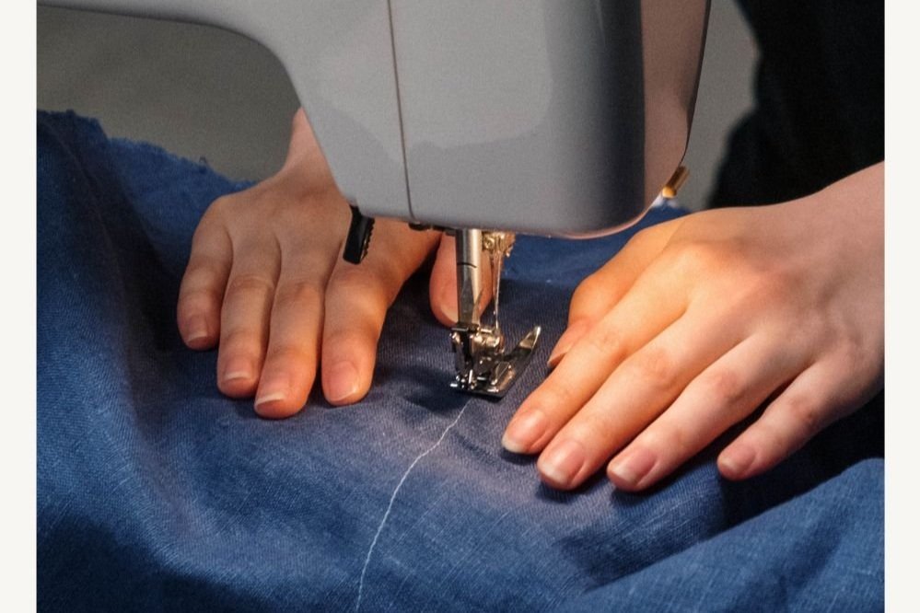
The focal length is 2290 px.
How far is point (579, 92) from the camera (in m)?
0.790
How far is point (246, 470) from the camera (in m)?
0.864
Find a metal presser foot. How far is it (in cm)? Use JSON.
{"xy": [476, 335], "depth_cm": 89.8}
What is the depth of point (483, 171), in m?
0.816
